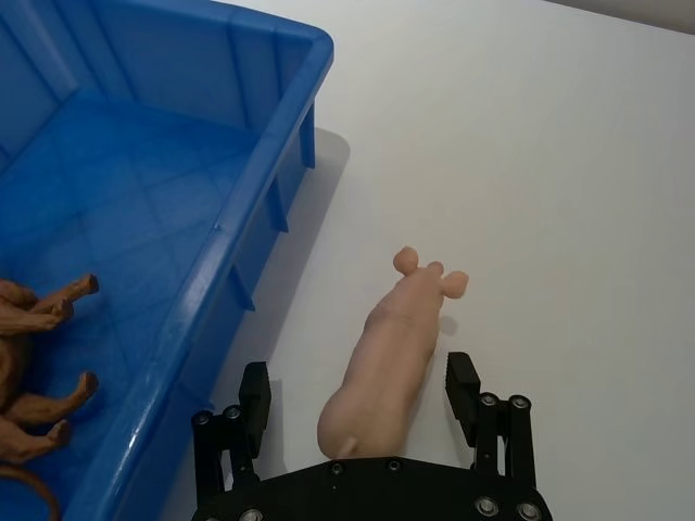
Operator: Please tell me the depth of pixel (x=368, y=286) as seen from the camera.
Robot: Pixel (x=368, y=286) sits about 21.7cm away.
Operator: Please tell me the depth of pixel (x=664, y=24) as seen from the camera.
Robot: Pixel (x=664, y=24) sits about 34.5cm away.
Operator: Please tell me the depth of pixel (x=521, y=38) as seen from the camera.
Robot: Pixel (x=521, y=38) sits about 32.5cm away.
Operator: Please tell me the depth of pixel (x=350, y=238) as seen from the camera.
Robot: Pixel (x=350, y=238) sits about 23.1cm away.
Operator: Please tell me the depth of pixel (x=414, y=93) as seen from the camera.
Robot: Pixel (x=414, y=93) sits about 29.0cm away.
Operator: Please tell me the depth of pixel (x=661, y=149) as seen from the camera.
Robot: Pixel (x=661, y=149) sits about 27.5cm away.
